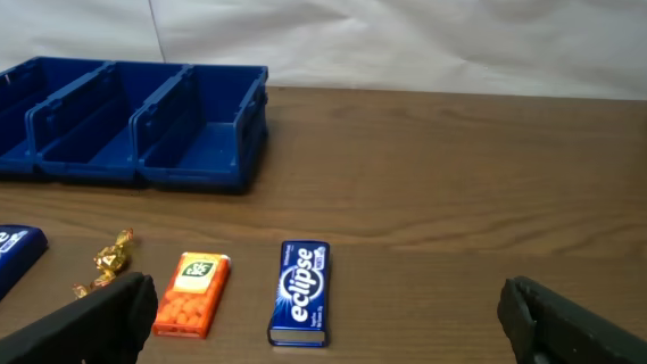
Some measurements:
Operator: sideways + vertical offset from gripper axis to the orange box seen at <192, 295>
1: right: 10.1cm and down: 13.5cm
2: left: 10.1cm and up: 13.5cm
3: left: 10.1cm and down: 13.5cm
4: right: 10.1cm and up: 13.5cm
Robot: 3
Operator: For the hand to aim right at the blue box seen at <299, 322>, up or down according to its camera?
1: up
2: down
Robot: 2
Operator: Is the blue tray seen at <86, 120> on the left or right of the gripper as seen in the photo?
1: left
2: right
Robot: 1
Operator: Find the left/right offset of the blue box seen at <299, 322> relative to the tips of the gripper.
1: right: 2.3cm
2: left: 2.3cm
Robot: 2
Operator: How far off is the blue box seen at <299, 322> from whoever took this picture?
1: 24.3cm
2: 7.9cm
3: 4.5cm
4: 13.9cm
Robot: 1
